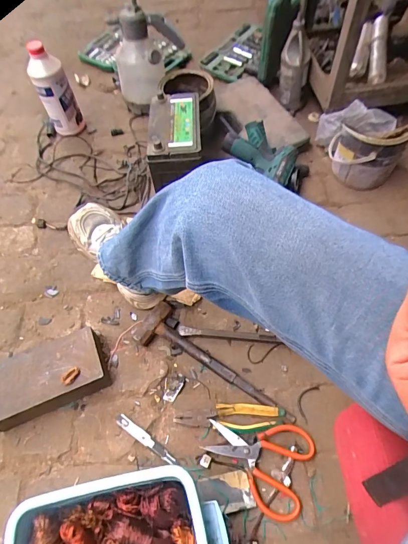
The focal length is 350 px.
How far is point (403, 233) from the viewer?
0.89 m

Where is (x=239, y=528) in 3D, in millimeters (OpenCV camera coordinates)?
(59, 426, 586)

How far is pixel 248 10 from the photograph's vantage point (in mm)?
1269

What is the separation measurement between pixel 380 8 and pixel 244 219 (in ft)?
3.43

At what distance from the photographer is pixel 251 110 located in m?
1.01

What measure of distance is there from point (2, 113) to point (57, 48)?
243 millimetres

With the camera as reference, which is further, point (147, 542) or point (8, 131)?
point (8, 131)

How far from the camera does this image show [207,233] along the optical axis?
353 mm

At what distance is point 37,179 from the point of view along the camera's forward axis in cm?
93.9

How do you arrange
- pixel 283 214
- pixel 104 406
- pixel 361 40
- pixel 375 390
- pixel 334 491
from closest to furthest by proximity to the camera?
pixel 283 214 < pixel 375 390 < pixel 334 491 < pixel 104 406 < pixel 361 40

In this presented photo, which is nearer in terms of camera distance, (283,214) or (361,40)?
(283,214)

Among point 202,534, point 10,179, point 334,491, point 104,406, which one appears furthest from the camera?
point 10,179

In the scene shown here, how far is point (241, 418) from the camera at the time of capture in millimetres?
659

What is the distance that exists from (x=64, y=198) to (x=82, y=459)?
612 millimetres

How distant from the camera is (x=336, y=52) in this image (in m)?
1.03

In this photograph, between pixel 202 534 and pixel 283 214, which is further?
pixel 202 534

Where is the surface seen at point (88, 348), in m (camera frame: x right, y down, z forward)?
(-0.225, 0.150, 0.689)

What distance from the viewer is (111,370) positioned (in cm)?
72.0

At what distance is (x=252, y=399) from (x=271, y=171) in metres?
0.54

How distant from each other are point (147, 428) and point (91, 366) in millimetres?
156

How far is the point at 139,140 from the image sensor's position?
97.8 centimetres

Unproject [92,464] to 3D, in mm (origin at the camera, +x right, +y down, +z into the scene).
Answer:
(-200, 347, 636)

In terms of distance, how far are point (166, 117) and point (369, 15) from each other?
2.275 feet
